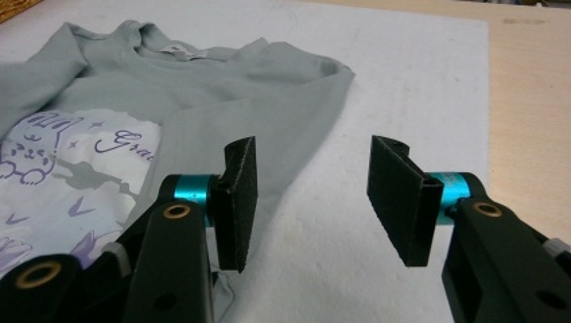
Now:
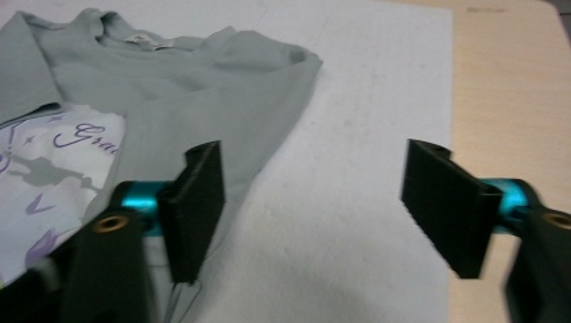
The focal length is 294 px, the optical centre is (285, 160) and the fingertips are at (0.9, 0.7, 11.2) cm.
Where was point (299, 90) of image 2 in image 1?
[331, 102]
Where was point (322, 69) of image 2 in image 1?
[354, 81]
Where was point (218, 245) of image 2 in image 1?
[251, 256]
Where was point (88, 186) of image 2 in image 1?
[125, 191]
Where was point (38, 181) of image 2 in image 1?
[79, 184]
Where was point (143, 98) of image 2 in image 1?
[178, 107]
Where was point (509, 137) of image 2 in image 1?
[552, 155]
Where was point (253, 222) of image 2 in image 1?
[285, 234]
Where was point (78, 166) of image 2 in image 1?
[117, 171]
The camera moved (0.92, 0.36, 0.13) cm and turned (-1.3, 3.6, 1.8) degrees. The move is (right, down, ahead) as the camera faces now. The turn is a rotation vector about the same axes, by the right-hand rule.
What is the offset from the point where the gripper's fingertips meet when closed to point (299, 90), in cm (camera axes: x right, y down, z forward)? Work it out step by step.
In image 1: (331, 102)
Lens distortion: small
With the camera's turn undone = (331, 102) rotated by (1.3, -3.6, -1.8) degrees = (310, 94)
Disparity in x = 310 - 299 = 11 px
Pixels from centre = 310 - 285 = 25 px
Depth = (focal length * move right - pixels from centre * move ahead) / disparity = (294 * 0.92 - 25 * 0.13) / 11 = (270.48 - 3.25) / 11 = 267.23 / 11 = 24.3 cm
Right of the camera = (x - centre x) * depth / focal length = (299 - 285) * 24.3 / 294 = 1.2 cm
Down from the camera = (y - centre y) * depth / focal length = (90 - 160) * 24.3 / 294 = -5.8 cm
From the fingertips = (right, down, depth) - fingertips = (1.2, -5.8, 24.3) - (0.9, 0.7, 11.2) = (0.3, -6.5, 13.1) cm
Between the fingers? no
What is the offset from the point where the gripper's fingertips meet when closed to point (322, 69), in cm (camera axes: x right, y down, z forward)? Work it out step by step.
In image 1: (354, 81)
Lens distortion: small, but the shift is too small to rely on once the turn is undone
Estimated depth ≈ 26.2 cm
Right of the camera = (x - centre x) * depth / focal length = (322 - 285) * 26.2 / 294 = 3.3 cm
Down from the camera = (y - centre y) * depth / focal length = (69 - 160) * 26.2 / 294 = -8.1 cm
From the fingertips = (right, down, depth) - fingertips = (3.3, -8.1, 26.2) - (0.9, 0.7, 11.2) = (2.4, -8.8, 15.0) cm
Between the fingers? no
